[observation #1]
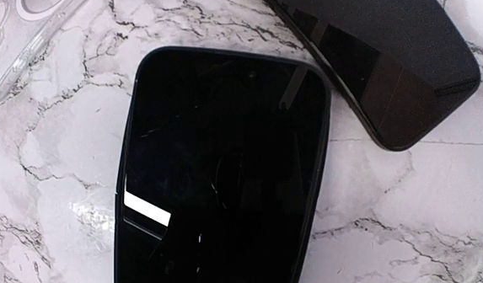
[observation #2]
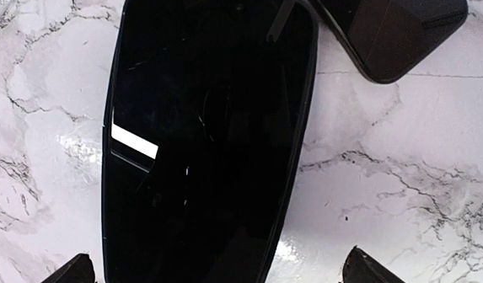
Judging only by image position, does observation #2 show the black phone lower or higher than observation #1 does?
Higher.
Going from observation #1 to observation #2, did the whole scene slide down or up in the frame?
Up.
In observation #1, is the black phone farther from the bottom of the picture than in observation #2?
No.
